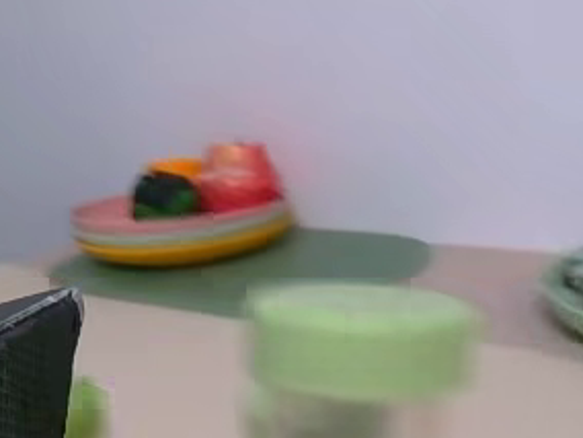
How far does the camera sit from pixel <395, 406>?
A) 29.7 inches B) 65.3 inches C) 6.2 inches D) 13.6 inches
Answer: C)
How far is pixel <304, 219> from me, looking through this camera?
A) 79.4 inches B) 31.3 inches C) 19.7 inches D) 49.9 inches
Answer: B)
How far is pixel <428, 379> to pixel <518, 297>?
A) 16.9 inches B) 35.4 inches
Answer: A)
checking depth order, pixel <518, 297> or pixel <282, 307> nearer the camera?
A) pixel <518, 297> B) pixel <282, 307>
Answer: B)
